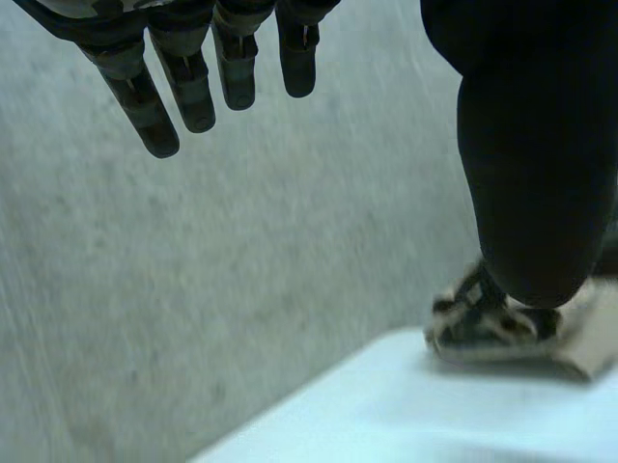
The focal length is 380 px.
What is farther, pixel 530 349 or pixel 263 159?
pixel 263 159

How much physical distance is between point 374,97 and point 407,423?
2.795 feet

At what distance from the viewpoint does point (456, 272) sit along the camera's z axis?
112.3cm

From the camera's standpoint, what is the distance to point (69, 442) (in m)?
0.485

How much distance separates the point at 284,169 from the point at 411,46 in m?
0.759

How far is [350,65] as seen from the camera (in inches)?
40.16

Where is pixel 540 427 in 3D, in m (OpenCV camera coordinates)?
(0.235, 0.197, 0.383)

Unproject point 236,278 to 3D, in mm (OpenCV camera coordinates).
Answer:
(-132, 78, 679)

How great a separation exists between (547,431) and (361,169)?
27.28 inches

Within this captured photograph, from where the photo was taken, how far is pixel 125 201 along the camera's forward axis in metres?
0.588

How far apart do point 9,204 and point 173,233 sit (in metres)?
0.218

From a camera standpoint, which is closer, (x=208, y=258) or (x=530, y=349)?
(x=530, y=349)

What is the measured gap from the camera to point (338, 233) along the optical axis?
0.859 meters

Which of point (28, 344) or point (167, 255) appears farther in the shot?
point (167, 255)

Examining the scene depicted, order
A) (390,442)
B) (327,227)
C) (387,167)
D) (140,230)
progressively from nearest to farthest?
1. (390,442)
2. (140,230)
3. (327,227)
4. (387,167)

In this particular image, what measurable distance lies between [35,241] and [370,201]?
690 mm

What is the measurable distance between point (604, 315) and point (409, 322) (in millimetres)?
508

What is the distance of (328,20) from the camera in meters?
1.008

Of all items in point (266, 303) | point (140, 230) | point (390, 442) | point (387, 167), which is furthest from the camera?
point (387, 167)

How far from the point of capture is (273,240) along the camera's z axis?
746 mm

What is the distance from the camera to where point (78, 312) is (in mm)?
521

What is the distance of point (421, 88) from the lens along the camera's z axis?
1225 mm

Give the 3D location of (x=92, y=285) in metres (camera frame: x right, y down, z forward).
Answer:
(-0.310, 0.073, 0.537)
